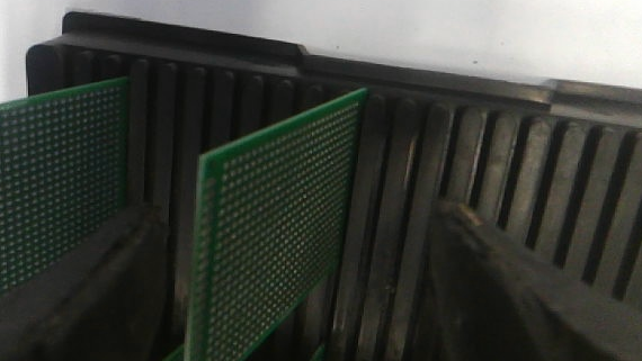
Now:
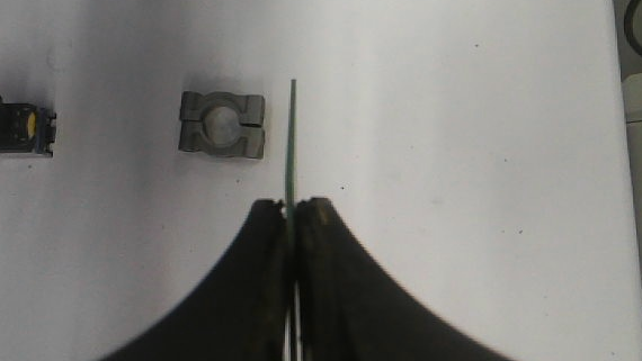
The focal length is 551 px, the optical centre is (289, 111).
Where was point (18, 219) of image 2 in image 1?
out of view
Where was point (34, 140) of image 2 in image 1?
out of view
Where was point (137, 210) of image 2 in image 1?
out of view
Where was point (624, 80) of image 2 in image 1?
out of view
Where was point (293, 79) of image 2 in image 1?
out of view
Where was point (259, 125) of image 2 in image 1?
out of view
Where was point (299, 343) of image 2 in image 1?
on the gripper
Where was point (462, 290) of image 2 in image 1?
out of view
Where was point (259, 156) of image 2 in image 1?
out of view
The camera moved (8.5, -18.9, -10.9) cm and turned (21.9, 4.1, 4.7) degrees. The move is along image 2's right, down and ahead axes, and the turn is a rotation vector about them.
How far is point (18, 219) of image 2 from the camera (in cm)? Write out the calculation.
Same point in image 1: out of view, so can't triangulate
Estimated depth ~ 35.0 cm
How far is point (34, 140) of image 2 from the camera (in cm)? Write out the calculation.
Same point in image 1: out of view, so can't triangulate
Estimated depth ~ 33.0 cm
